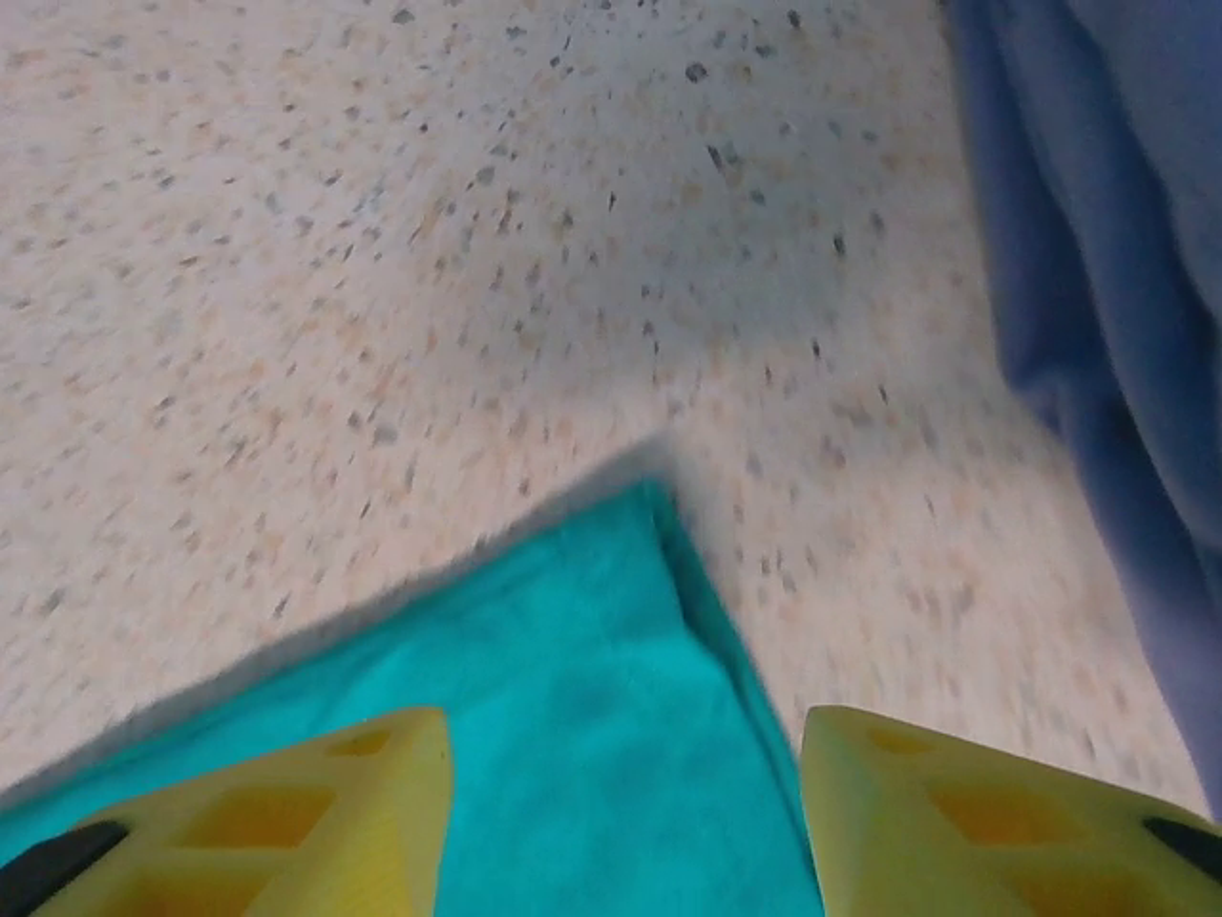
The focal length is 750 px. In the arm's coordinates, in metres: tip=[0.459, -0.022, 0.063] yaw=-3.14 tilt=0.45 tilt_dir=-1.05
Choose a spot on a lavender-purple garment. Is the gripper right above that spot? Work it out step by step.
Lavender-purple garment: pixel (1108, 287)
Going straight down, the gripper lands at: (684, 634)
Offset right in the picture ~ 0.059 m
Offset up in the picture ~ 0.056 m
Picture right, in the arm's axes = (cos(yaw), sin(yaw)) = (cos(-3.14), sin(-3.14)) = (-1.000, -0.002)
Picture up, in the arm's axes = (-sin(yaw), cos(yaw)) = (0.002, -1.000)
Move = offset right * picture right + offset up * picture up = 0.059 * (-1.000, -0.002) + 0.056 * (0.002, -1.000) = (-0.059, -0.056) m
New position = tip + move = (0.459, -0.022) + (-0.059, -0.056) = (0.400, -0.078) m
Distance to move = sqrt((-0.059)**2 + (-0.056)**2) = 0.081 m
Lined up (within 0.02 m)? 0.081 >= 0.02, so no
